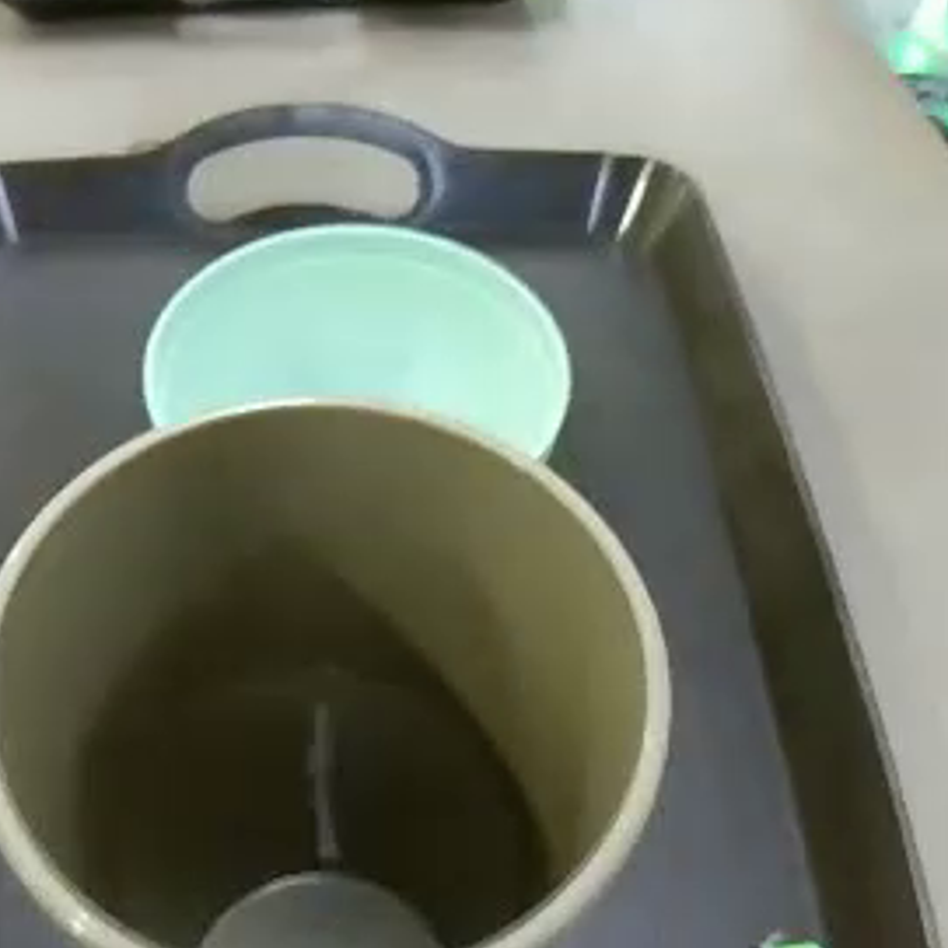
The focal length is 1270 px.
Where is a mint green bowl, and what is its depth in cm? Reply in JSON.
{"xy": [393, 316], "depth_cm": 36.8}
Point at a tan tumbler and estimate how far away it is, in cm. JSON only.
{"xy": [323, 666], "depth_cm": 23.6}
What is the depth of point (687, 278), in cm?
42.7
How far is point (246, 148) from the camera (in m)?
0.489
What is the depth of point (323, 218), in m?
0.455
